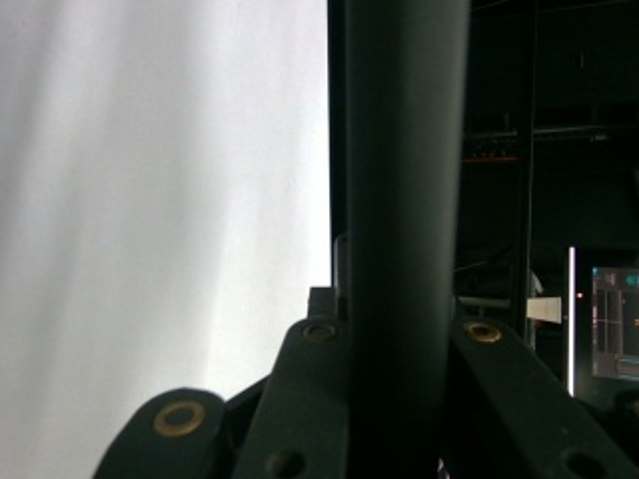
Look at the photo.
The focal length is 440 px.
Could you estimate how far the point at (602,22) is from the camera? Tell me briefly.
Depth: 1410 mm.

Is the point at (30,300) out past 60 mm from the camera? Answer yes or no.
yes

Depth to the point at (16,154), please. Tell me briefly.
Roughly 120 mm.

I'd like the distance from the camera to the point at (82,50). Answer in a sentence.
It's roughly 136 mm from the lens.

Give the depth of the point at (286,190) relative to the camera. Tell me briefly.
Roughly 241 mm.

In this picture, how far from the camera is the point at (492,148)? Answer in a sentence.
It's 1904 mm away.

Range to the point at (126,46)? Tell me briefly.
150 mm or so.

